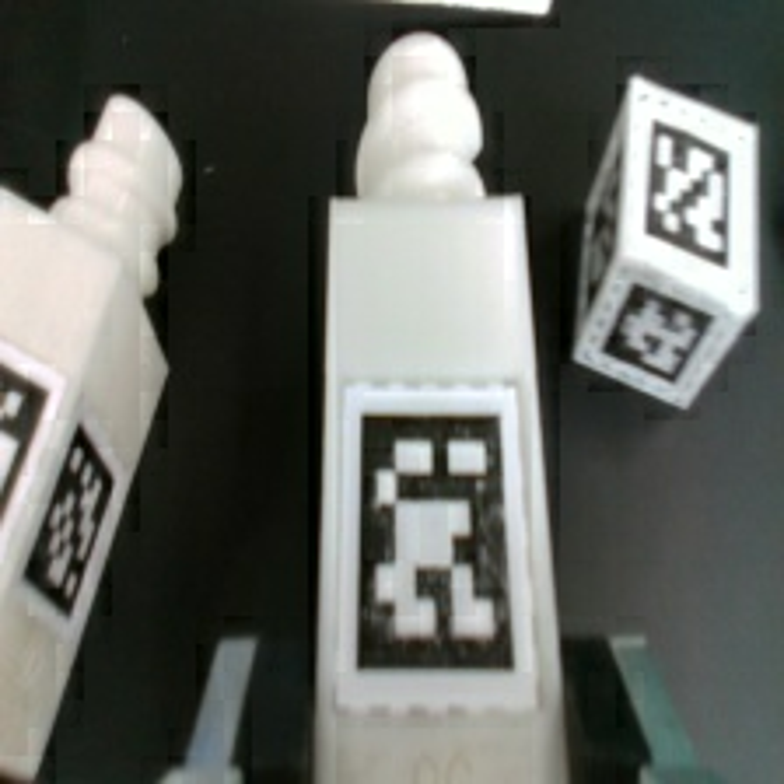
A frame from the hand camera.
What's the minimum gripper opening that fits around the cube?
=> 4.4 cm or so.
